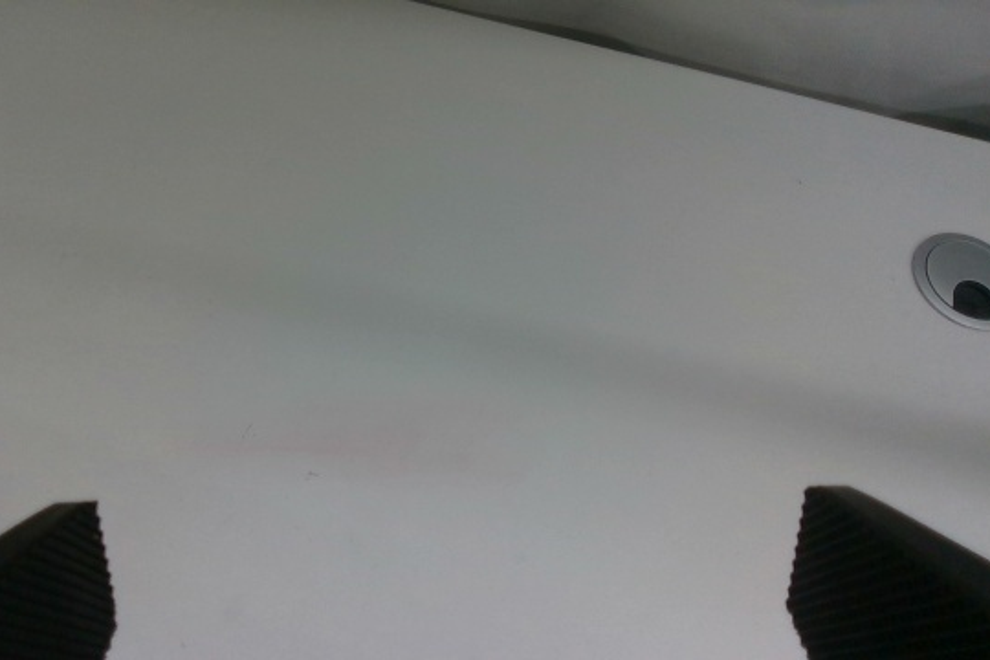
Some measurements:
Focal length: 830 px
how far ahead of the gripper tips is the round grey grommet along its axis 29.9 cm
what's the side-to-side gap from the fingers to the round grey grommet 25.8 cm right
